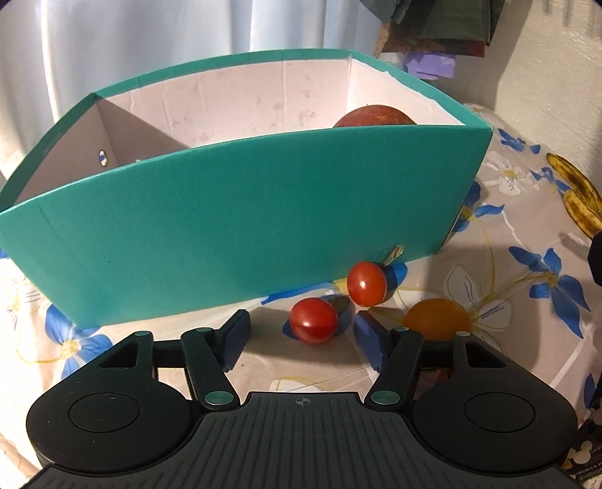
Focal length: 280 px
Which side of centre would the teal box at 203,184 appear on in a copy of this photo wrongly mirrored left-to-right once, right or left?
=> Right.
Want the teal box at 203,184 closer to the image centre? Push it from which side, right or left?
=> Left.
